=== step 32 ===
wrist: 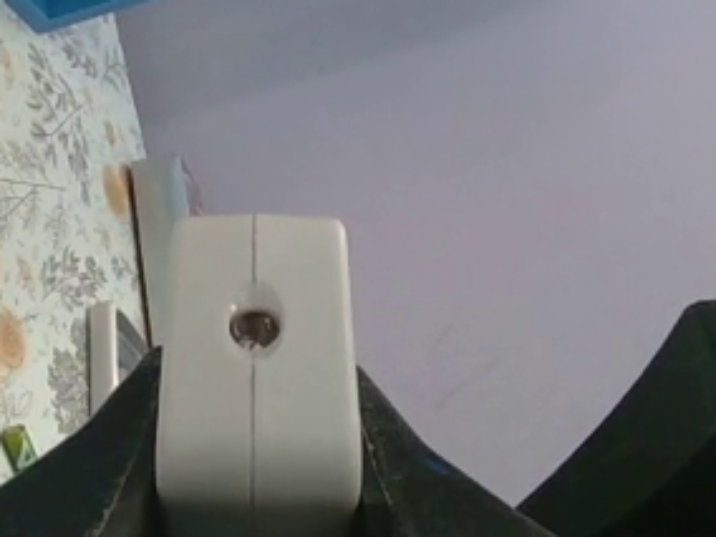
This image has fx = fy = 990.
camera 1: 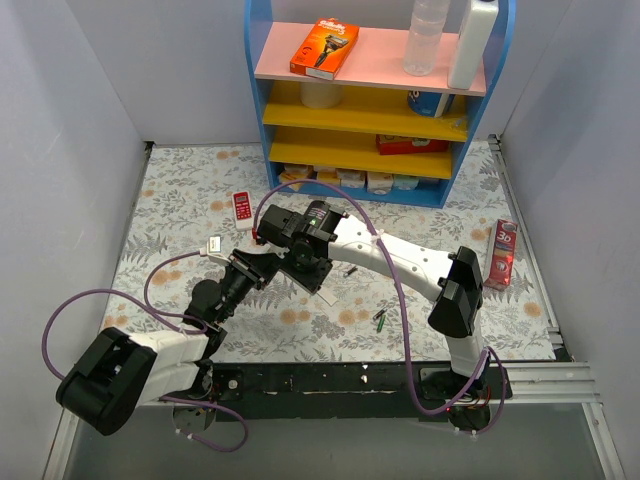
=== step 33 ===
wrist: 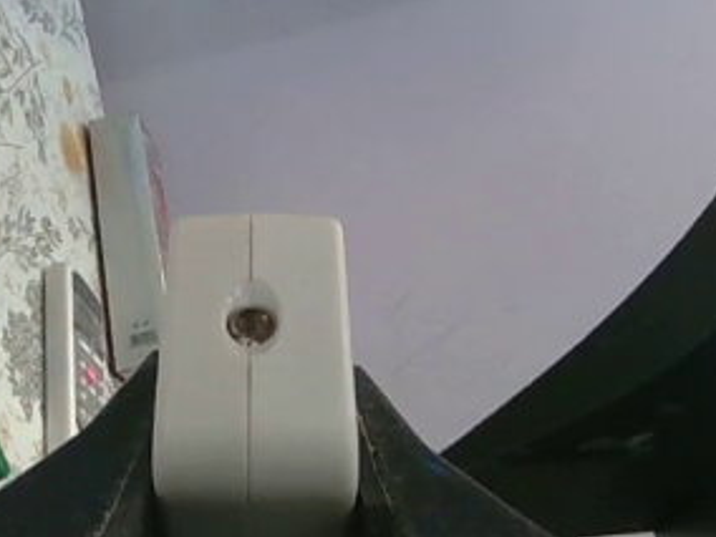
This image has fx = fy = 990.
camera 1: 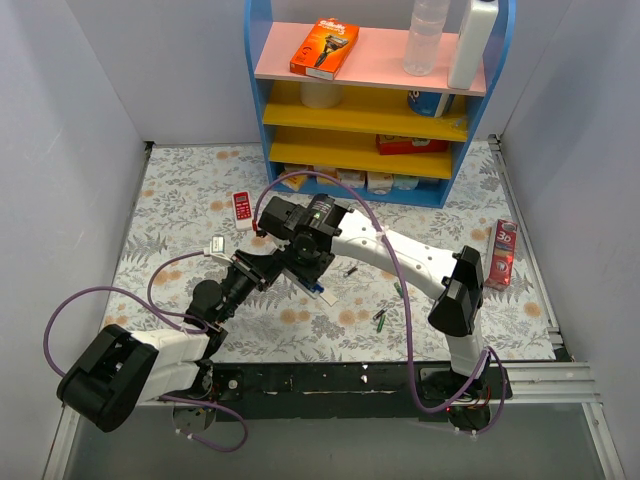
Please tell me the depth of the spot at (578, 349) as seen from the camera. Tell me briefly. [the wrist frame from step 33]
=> It's about 187 millimeters away.
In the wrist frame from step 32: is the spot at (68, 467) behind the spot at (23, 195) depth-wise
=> no
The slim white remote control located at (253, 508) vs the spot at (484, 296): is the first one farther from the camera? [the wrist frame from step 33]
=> no
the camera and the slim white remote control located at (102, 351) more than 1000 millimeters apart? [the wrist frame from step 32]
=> no
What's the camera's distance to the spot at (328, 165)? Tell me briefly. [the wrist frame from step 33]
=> Roughly 818 millimeters.
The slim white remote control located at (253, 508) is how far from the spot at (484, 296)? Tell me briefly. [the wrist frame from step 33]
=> It's about 719 millimeters.
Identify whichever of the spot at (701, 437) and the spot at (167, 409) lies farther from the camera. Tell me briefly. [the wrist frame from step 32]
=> Probably the spot at (701, 437).
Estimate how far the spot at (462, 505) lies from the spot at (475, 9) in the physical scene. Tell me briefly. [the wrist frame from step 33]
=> About 765 millimeters apart.
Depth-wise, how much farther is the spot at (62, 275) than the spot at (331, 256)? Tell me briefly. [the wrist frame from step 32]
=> I'd say 432 millimeters.
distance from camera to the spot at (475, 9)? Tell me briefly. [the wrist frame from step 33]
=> 816 millimeters or so.
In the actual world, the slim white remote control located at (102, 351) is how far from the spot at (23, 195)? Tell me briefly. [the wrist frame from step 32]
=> About 99 millimeters apart.
